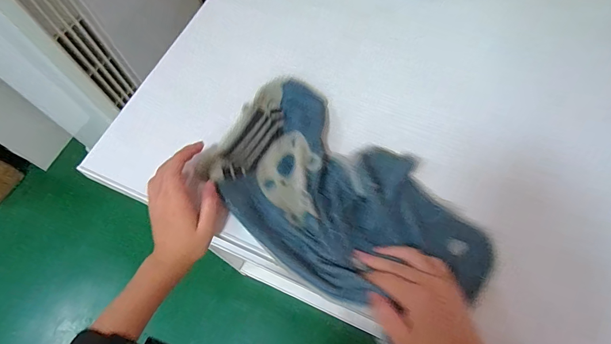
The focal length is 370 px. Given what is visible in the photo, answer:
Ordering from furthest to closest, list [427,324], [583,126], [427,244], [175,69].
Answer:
[175,69] > [583,126] > [427,244] > [427,324]

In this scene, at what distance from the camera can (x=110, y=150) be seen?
49.3 cm

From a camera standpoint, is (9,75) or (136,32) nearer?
(136,32)

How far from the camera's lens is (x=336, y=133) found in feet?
1.47

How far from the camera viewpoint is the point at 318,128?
17.38 inches

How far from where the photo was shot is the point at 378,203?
384mm

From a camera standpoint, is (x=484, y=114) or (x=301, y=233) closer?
(x=301, y=233)

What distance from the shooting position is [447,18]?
53.4 cm

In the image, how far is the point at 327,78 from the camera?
495 millimetres

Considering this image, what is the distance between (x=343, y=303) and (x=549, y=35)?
0.46 meters

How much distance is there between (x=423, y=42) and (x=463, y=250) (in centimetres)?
30.8

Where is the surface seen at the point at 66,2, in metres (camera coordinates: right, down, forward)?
(-0.416, -0.296, 0.636)

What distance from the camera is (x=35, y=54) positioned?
1032 mm

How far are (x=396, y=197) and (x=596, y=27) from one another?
388mm

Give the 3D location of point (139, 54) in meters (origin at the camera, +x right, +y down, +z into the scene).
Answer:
(-0.377, -0.266, 0.831)

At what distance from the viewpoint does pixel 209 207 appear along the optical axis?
38.6 centimetres

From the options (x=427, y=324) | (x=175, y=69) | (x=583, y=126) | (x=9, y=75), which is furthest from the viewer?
(x=9, y=75)

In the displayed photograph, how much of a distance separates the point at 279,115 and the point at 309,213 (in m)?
0.14

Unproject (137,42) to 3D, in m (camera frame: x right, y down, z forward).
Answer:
(-0.373, -0.288, 0.813)

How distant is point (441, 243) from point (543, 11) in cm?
38.9

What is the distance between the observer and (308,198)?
40.1 centimetres

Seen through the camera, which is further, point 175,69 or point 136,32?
point 136,32

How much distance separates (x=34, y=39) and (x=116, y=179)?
75.4cm
